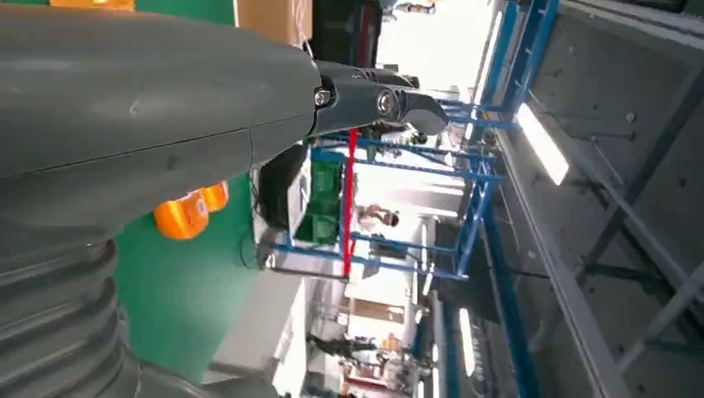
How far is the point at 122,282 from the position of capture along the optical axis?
21.77 inches
